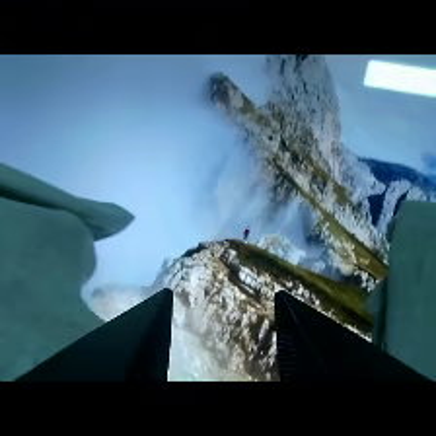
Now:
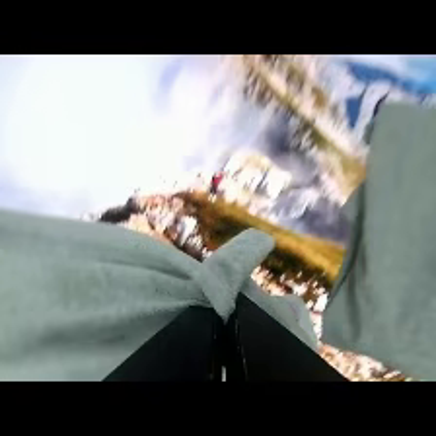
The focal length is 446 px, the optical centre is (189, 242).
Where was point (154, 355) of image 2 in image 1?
on the gripper
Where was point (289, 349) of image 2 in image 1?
on the gripper
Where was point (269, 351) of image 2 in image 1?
on the gripper
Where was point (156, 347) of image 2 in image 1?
on the gripper
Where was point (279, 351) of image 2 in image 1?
on the gripper
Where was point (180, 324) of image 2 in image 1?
on the gripper
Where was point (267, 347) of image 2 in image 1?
on the gripper
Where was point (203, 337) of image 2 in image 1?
on the gripper
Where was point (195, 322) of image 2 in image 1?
on the gripper
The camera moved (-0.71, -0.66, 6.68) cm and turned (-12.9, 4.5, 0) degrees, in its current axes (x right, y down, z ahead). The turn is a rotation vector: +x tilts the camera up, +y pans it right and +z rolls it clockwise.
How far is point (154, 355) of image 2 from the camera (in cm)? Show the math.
Same point in image 1: it moves with the camera, so can't triangulate
Depth by eye ≈ 11.4 cm
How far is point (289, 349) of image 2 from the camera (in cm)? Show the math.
Same point in image 1: it moves with the camera, so can't triangulate
Depth by eye ≈ 11.9 cm
